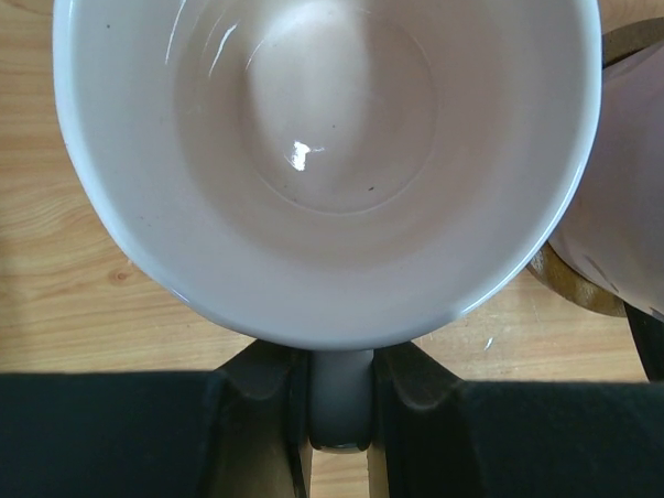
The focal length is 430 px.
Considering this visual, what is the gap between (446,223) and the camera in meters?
0.11

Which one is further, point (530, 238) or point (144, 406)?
point (530, 238)

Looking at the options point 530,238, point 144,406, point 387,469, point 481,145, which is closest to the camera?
point 144,406

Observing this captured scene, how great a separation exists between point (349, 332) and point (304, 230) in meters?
0.04

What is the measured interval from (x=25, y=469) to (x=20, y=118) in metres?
0.18

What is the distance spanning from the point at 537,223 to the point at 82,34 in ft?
0.32

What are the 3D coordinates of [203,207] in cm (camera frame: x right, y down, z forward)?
(-3.2, -1.0, 10.6)

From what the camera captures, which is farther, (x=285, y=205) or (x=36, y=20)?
(x=36, y=20)

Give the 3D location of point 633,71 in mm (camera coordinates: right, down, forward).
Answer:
(80, -47, 111)

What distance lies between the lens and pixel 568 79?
9.0 centimetres

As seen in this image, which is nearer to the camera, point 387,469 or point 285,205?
point 387,469

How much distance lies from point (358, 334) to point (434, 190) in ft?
0.18

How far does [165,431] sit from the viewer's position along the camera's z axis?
0.107ft

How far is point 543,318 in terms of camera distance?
176mm

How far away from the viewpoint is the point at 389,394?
0.07 meters

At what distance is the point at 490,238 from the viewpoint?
0.10 m

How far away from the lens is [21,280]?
0.579ft

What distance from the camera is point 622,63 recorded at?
0.13 metres

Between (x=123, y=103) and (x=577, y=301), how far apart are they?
16.8cm

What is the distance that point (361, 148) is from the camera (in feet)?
0.48

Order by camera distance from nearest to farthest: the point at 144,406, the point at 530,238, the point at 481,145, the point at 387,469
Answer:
the point at 144,406 < the point at 387,469 < the point at 530,238 < the point at 481,145

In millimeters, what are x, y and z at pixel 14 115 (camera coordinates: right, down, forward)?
(-120, -51, 164)

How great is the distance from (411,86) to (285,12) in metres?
0.05
